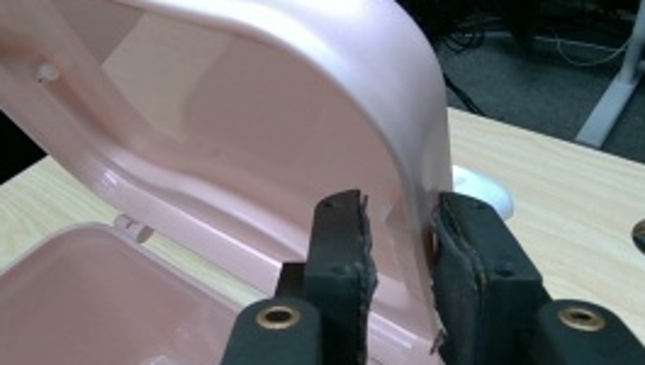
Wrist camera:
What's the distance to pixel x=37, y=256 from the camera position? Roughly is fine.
About 0.27 m.
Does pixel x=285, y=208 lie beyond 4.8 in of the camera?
yes
